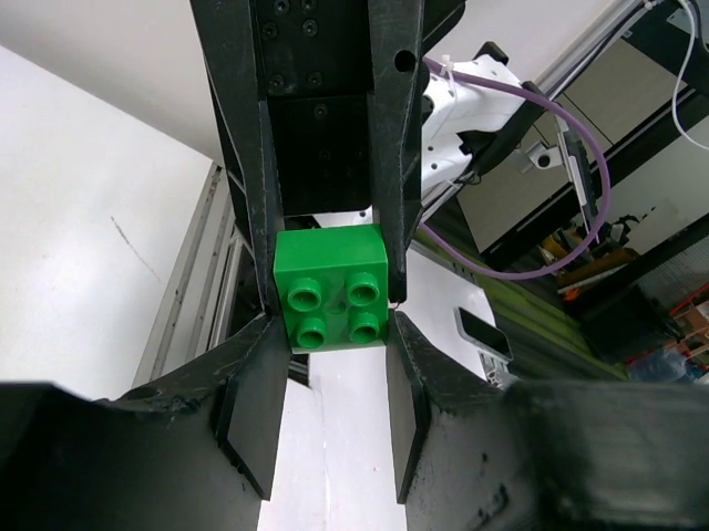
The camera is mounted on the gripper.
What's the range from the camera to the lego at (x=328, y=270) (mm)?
117 millimetres or so.
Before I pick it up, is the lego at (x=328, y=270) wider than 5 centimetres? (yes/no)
no
